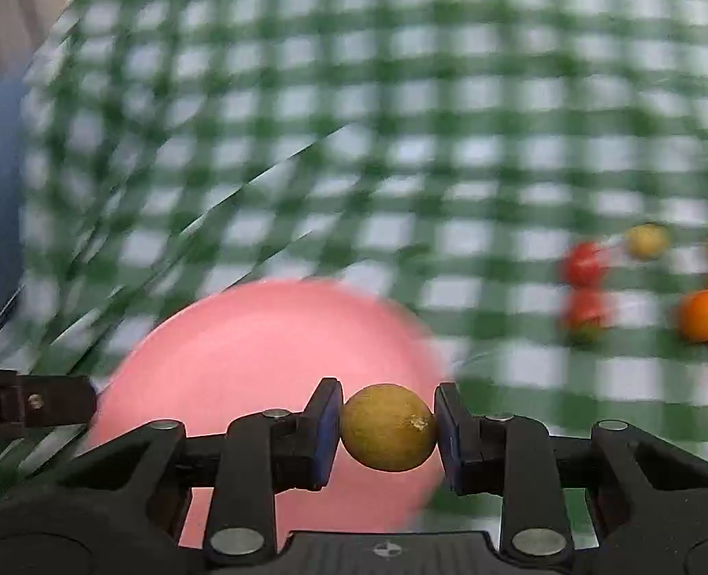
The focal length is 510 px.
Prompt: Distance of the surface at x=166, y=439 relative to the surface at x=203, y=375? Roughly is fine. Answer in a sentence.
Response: The vector from the surface at x=203, y=375 to the surface at x=166, y=439 has a length of 0.23 m.

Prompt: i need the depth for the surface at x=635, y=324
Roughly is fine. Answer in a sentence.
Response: Looking through the camera, the surface at x=635, y=324 is about 0.30 m away.

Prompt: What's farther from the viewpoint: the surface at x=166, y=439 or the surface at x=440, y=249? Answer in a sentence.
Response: In terms of distance to the camera, between the surface at x=166, y=439 and the surface at x=440, y=249 the larger belongs to the surface at x=440, y=249.

